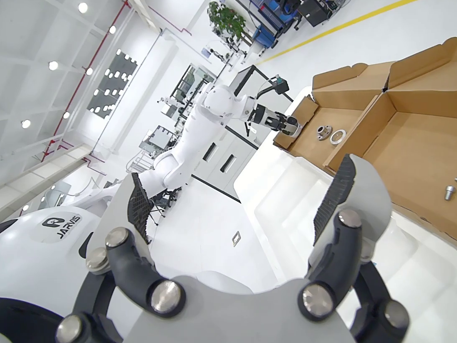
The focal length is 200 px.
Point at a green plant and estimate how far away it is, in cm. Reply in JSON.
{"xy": [225, 19], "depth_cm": 489.6}
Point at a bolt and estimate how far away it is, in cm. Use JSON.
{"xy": [69, 329], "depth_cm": 5.7}
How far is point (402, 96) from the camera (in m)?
0.40
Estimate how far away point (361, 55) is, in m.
2.01
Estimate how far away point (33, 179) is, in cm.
455.3
